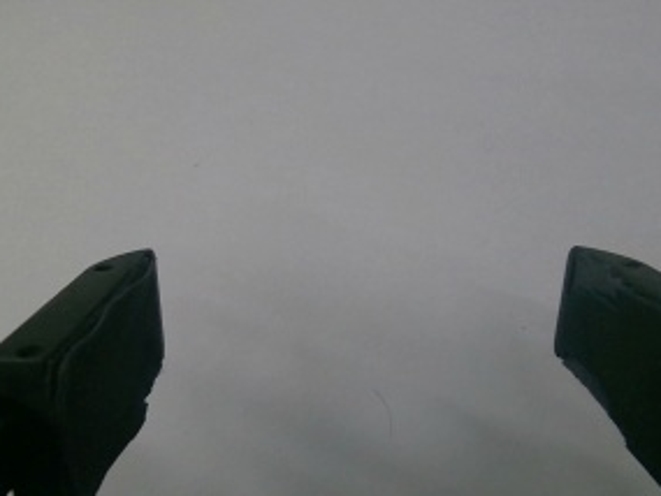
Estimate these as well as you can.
**Question:** Along the viewing direction, how far away is the spot at pixel x=413, y=471?
**Answer:** 4.4 inches

**Question:** How far off is the spot at pixel x=182, y=235 from whoever took this picture?
**Answer:** 6.3 inches

**Question:** Estimate the camera's range to the spot at pixel x=325, y=184.
**Answer:** 6.7 inches

**Question:** Length of the straight line joining the spot at pixel x=469, y=374 and the spot at pixel x=288, y=492?
**Answer:** 2.0 inches

**Question:** How far is it from the spot at pixel x=441, y=432 over to the spot at pixel x=599, y=163?
**Answer:** 4.3 inches

**Question:** Okay, the spot at pixel x=599, y=163 versus the spot at pixel x=288, y=492: which one's closer to the camera?
**Answer:** the spot at pixel x=288, y=492

